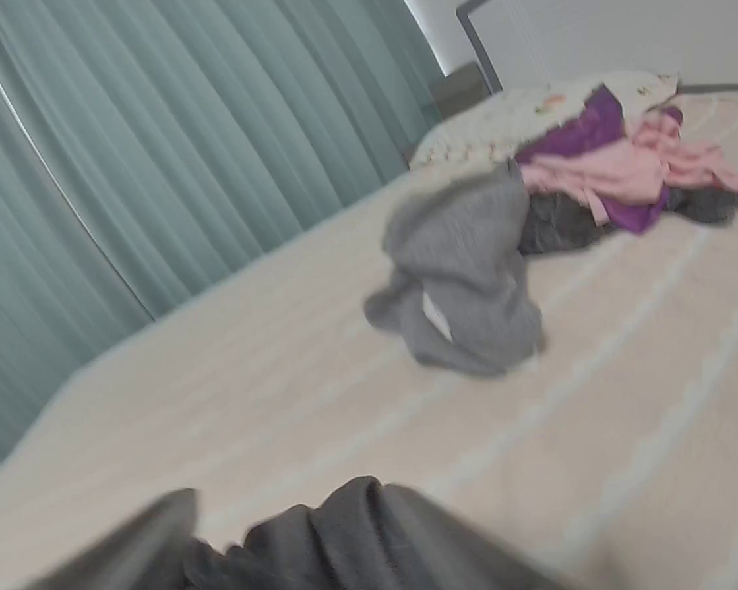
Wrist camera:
> How much distance separates the camera from the surface at (301,400)? [inches]
The surface at (301,400) sits about 13.2 inches away.
> Guess how far the surface at (114,217) is from the lens. [inches]
Roughly 45.6 inches.
> What's the camera's distance to the surface at (394,28)? [inches]
It's about 52.9 inches away.
